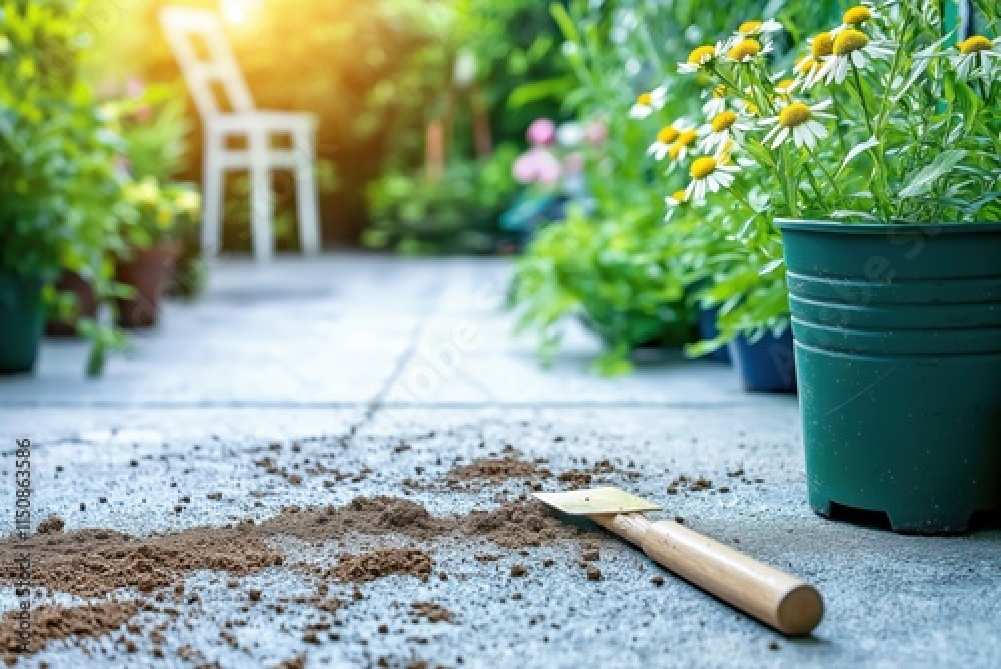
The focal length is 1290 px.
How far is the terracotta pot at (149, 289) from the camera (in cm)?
419.9
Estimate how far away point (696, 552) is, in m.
1.499
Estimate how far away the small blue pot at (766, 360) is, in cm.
284.4
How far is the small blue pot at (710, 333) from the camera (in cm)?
318.9
